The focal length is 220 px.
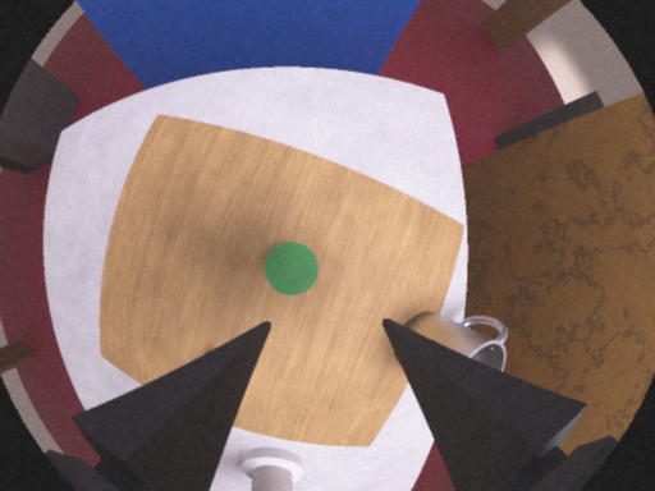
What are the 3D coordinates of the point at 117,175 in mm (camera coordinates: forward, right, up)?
(174, -265, 88)

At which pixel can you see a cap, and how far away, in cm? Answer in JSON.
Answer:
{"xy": [291, 269], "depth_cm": 19.1}

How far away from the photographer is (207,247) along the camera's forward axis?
0.194 metres

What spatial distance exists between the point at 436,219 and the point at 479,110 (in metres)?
1.552

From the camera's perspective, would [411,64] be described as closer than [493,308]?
No

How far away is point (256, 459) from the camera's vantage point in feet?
0.585

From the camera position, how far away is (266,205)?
20.3 cm

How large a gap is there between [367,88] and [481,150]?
1307 millimetres

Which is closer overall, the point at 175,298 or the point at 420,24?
the point at 175,298

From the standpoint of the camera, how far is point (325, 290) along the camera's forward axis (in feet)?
0.696

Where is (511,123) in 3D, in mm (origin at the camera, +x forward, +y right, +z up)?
(1133, 1497, 997)

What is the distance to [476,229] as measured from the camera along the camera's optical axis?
529mm

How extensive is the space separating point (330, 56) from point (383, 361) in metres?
0.657

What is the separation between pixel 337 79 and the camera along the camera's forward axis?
0.713 feet

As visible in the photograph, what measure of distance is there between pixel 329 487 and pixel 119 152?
24.38 inches

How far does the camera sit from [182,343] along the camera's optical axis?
0.187 metres

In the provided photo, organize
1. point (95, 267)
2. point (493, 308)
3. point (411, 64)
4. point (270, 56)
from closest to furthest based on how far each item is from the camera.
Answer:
1. point (95, 267)
2. point (270, 56)
3. point (493, 308)
4. point (411, 64)

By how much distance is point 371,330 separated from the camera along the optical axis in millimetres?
220
